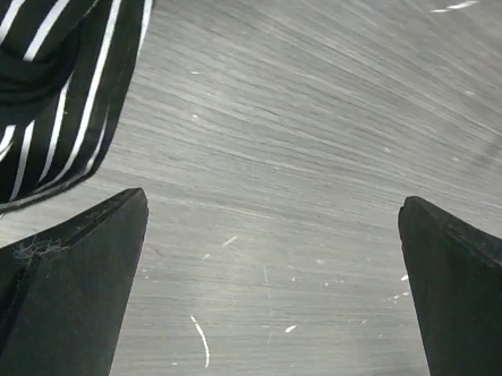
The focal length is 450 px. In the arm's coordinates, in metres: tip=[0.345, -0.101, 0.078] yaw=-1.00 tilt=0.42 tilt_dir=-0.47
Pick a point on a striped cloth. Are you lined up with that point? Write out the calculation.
Striped cloth: pixel (17, 45)
Going straight down, the gripper lands at: (218, 99)
Gap right in the image ≈ -0.066 m
Gap up in the image ≈ 0.046 m
Image right, in the arm's axes = (cos(yaw), sin(yaw)) = (cos(-1.00), sin(-1.00)) = (0.540, -0.841)
Image up, in the arm's axes = (-sin(yaw), cos(yaw)) = (0.841, 0.540)
Move = gap right · image right + gap up · image up = -0.066 · (0.540, -0.841) + 0.046 · (0.841, 0.540) = (0.003, 0.080) m
Goal = tip + move = (0.345, -0.101) + (0.003, 0.080) = (0.348, -0.021) m
Length of the move = √(0.003² + 0.080²) = 0.080 m
Lined up (within 0.02 m)? 0.080 ≥ 0.02, so no
